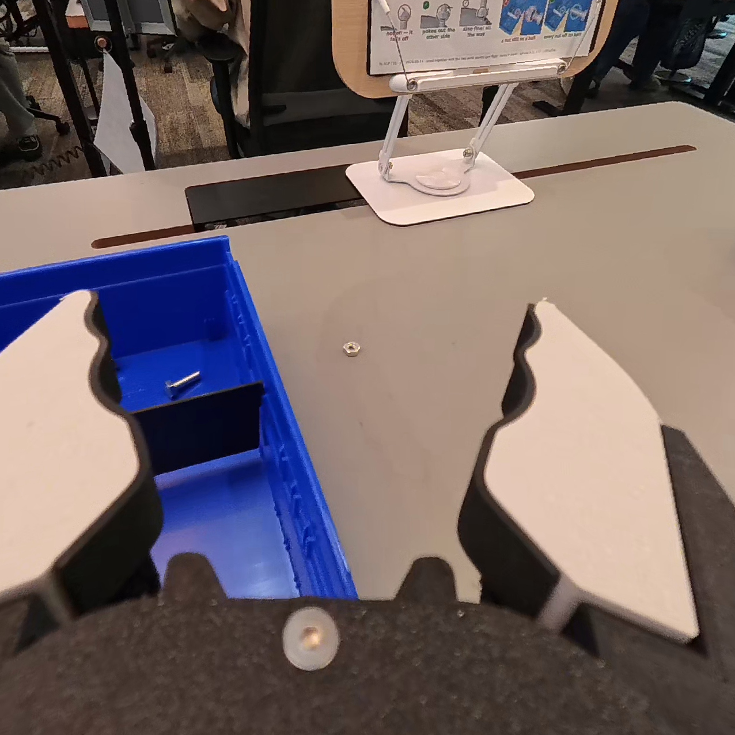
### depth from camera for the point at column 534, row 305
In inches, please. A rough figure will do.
around 5 inches

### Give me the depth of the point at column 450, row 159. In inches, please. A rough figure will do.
around 27 inches

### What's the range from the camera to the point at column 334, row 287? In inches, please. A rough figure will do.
around 19 inches

